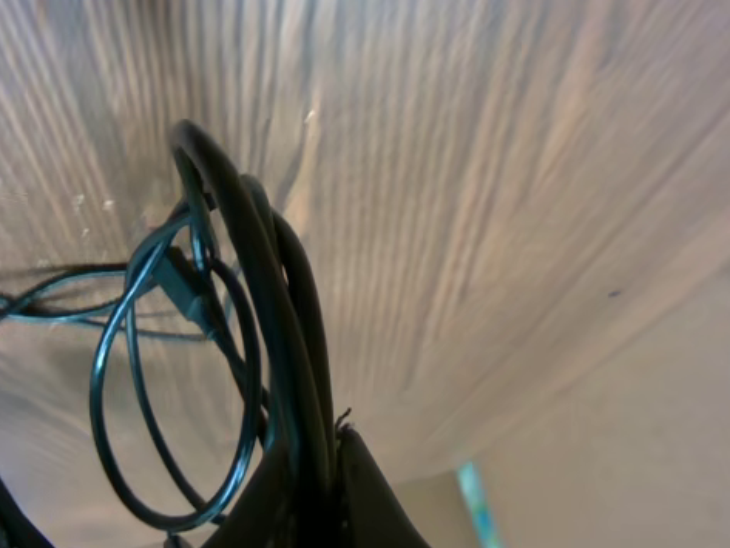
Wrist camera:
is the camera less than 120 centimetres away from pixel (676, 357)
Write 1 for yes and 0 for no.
1
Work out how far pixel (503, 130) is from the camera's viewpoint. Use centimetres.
22.4 centimetres
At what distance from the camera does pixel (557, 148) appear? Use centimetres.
24.6 centimetres
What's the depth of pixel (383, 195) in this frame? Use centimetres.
23.8 centimetres
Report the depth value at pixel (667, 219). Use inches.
13.5 inches
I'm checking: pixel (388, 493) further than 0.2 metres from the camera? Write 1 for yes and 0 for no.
0
